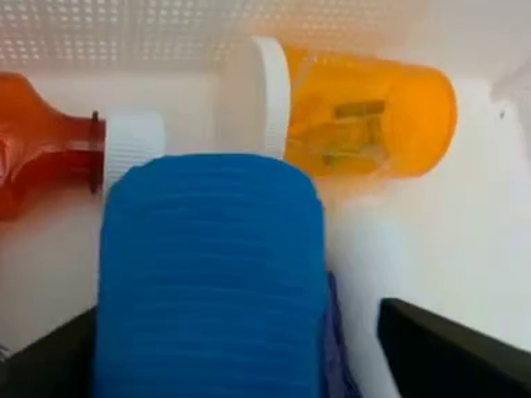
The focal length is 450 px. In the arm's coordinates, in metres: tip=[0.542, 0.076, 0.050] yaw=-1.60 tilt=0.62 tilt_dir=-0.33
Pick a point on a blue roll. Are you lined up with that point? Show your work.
Blue roll: pixel (207, 301)
Spot straight below the gripper: (212, 322)
Gap right in the picture ≈ -0.015 m
Gap up in the picture ≈ 0.000 m
Picture right, in the arm's axes = (cos(yaw), sin(yaw)) = (cos(-1.60), sin(-1.60)) = (-0.029, -1.000)
Picture up, in the arm's axes = (-sin(yaw), cos(yaw)) = (1.000, -0.029)
Move = gap right × picture right + gap up × picture up = -0.015 × (-0.029, -1.000) + 0.000 × (1.000, -0.029) = (0.000, 0.015) m
Target = tip + move = (0.542, 0.076) + (0.000, 0.015) = (0.542, 0.091) m
Length of the move = √(0.000² + 0.015²) = 0.015 m
Lined up (within 0.02 m)? 0.015 < 0.02, so yes
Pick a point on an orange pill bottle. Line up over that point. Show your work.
Orange pill bottle: pixel (352, 114)
Spot straight below the gripper: (212, 322)
Gap right in the picture ≈ 0.039 m
Gap up in the picture ≈ 0.061 m
Picture right, in the arm's axes = (cos(yaw), sin(yaw)) = (cos(-1.60), sin(-1.60)) = (-0.029, -1.000)
Picture up, in the arm's axes = (-sin(yaw), cos(yaw)) = (1.000, -0.029)
Move = gap right × picture right + gap up × picture up = 0.039 × (-0.029, -1.000) + 0.061 × (1.000, -0.029) = (0.060, -0.041) m
Target = tip + move = (0.542, 0.076) + (0.060, -0.041) = (0.602, 0.035) m
Length of the move = √(0.060² + (-0.041)²) = 0.073 m
Lined up before moving (within 0.02 m)? 0.073 ≥ 0.02, so no
